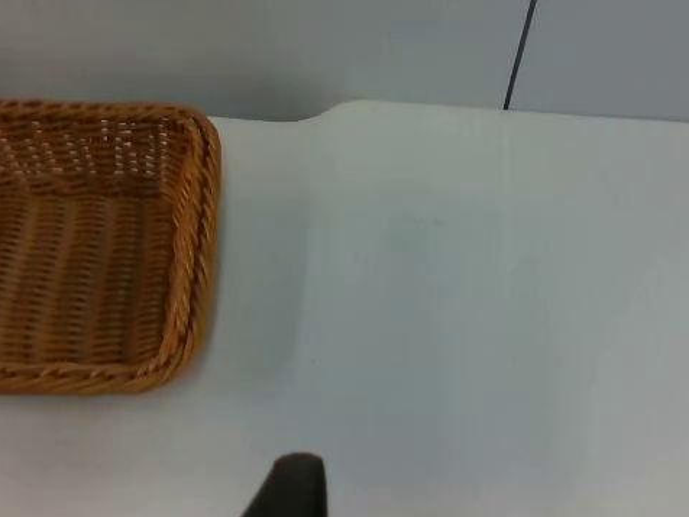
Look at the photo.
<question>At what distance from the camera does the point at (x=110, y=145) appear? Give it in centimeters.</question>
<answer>It's about 55.3 centimeters away.</answer>
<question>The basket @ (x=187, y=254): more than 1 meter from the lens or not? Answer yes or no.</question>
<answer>No.</answer>
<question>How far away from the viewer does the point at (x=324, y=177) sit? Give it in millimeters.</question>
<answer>Estimated at 601 millimeters.</answer>
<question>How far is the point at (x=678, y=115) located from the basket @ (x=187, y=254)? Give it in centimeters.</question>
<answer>The distance is about 37.4 centimeters.</answer>
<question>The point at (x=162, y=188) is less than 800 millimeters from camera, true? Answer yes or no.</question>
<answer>Yes.</answer>
